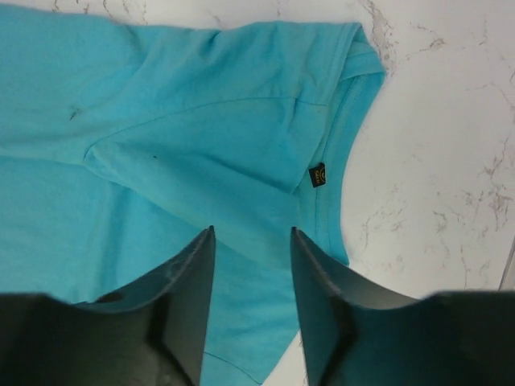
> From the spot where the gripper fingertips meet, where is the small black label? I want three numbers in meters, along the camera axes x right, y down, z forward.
(0.052, -0.038, 0.109)
